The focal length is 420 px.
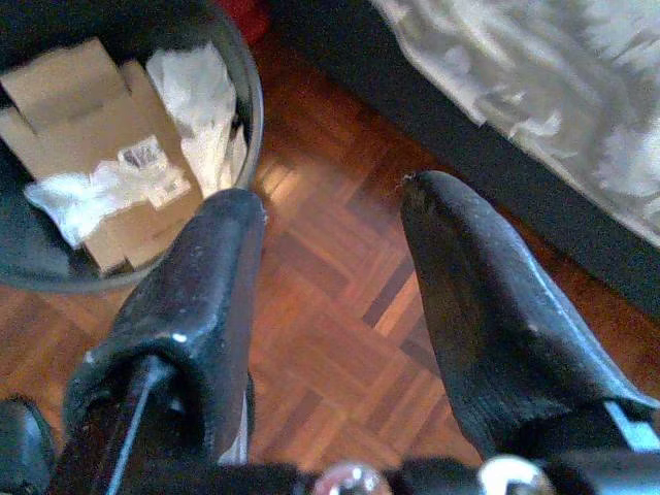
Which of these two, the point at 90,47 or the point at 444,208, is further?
the point at 90,47

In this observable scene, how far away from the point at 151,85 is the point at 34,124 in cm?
12.1

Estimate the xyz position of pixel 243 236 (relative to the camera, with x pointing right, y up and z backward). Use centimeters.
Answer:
(-1.4, 0.1, -7.3)

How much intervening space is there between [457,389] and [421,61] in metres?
0.46

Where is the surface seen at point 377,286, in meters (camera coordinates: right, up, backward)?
(0.081, -0.067, -0.650)

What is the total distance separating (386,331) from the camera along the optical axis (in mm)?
643

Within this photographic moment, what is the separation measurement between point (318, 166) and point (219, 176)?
258 millimetres

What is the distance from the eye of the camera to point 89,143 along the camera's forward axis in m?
0.45

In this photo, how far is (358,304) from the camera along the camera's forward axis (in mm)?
642

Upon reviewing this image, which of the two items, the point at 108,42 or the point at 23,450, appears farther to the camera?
the point at 23,450

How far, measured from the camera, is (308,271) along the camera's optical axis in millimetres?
637

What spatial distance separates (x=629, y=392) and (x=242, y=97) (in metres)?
0.37

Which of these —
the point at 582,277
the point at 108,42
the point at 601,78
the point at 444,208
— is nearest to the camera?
the point at 444,208

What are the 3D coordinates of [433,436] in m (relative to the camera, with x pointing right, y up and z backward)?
(0.165, -0.296, -0.633)

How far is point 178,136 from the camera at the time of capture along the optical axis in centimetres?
45.2

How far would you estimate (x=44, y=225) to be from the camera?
0.44 m

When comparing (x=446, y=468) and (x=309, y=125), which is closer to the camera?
(x=446, y=468)

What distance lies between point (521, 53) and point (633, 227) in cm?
25.6

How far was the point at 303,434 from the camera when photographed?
0.61 meters

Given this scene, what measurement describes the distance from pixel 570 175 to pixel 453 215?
0.48m

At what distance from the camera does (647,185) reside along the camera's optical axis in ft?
1.35

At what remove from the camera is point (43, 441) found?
0.55 m

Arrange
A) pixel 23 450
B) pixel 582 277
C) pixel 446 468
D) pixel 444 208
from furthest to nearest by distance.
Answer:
pixel 582 277 > pixel 23 450 > pixel 444 208 > pixel 446 468
